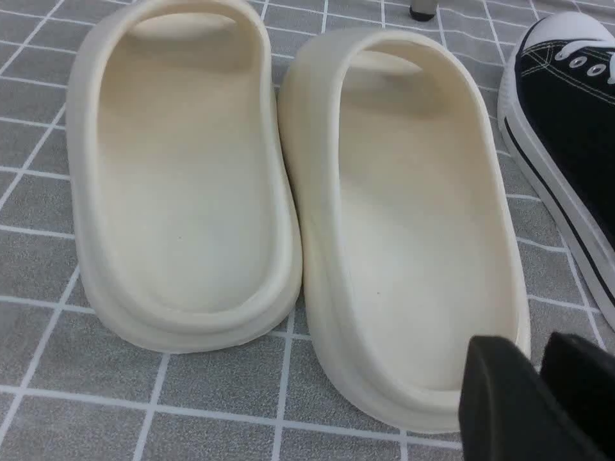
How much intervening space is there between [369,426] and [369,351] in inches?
1.38

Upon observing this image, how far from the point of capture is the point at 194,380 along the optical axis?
0.23 m

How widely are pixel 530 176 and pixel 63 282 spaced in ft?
0.86

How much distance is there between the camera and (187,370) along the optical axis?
0.759ft

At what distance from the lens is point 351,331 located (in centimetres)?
21.8

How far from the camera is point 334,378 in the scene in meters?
0.23

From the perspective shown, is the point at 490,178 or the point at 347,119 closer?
the point at 490,178

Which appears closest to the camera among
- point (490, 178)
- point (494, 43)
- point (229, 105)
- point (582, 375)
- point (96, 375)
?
point (582, 375)

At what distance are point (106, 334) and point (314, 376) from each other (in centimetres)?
8.7

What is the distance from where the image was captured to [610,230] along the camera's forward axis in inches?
10.82

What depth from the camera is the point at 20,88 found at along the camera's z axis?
349 mm

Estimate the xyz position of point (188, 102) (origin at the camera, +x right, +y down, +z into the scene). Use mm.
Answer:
(-67, -72, 325)

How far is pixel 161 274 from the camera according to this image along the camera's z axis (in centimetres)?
23.6

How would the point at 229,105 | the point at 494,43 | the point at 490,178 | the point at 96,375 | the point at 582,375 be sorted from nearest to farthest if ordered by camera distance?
the point at 582,375 < the point at 96,375 < the point at 490,178 < the point at 229,105 < the point at 494,43

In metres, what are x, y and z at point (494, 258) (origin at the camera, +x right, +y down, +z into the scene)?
(0.084, 0.013, 0.260)

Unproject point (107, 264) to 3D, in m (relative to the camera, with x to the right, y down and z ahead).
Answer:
(-0.077, 0.013, 0.222)

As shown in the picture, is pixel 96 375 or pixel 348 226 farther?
pixel 348 226

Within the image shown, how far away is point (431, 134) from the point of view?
0.33m

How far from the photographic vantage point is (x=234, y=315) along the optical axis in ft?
0.72

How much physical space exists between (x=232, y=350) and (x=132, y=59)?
0.19 metres

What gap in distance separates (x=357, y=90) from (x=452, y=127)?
0.250ft

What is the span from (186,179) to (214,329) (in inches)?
3.58
